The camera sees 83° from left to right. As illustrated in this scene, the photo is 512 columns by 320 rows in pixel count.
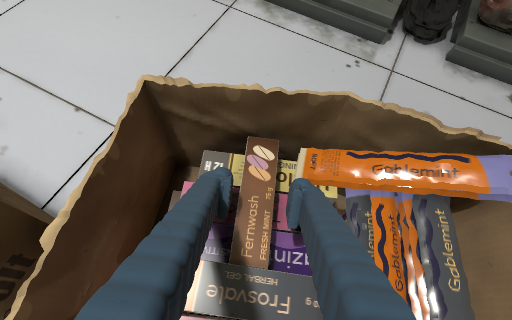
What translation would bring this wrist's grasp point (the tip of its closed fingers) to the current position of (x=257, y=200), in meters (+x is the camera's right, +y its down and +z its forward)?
(-0.002, 0.005, 0.008)

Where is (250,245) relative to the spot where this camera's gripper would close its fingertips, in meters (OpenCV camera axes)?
(-0.009, 0.047, -0.015)

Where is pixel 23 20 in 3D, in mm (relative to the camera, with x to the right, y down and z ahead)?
(-498, -299, 617)

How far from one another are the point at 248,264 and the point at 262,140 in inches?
5.59

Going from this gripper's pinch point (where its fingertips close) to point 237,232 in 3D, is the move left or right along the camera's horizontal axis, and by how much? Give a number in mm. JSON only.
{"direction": "left", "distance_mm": 23}

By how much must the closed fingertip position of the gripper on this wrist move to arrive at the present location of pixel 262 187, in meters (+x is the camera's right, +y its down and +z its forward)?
(0.003, -0.008, 0.015)

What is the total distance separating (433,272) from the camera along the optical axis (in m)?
0.272

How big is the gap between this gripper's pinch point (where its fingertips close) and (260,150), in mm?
62

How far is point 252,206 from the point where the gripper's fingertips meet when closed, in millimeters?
14

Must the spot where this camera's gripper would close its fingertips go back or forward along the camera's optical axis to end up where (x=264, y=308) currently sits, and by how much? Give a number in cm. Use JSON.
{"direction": "back", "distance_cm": 4.5}

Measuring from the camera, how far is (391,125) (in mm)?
313

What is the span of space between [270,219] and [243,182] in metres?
0.050

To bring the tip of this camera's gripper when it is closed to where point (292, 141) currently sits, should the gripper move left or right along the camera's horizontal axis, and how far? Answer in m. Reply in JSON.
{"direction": "right", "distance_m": 0.045}

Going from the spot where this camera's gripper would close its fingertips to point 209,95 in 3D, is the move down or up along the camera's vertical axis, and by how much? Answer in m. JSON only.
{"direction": "up", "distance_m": 0.113}

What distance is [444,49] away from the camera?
2.183 feet

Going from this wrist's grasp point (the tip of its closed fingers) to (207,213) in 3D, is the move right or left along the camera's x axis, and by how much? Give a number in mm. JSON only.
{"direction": "left", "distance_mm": 34}

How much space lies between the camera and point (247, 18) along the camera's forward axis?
2.197ft

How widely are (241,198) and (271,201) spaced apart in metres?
0.032

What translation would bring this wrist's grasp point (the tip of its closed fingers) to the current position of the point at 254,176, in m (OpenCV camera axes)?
(-0.006, -0.020, 0.021)

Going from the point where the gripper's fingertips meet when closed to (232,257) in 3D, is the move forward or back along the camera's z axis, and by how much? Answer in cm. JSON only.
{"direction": "back", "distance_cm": 2.1}
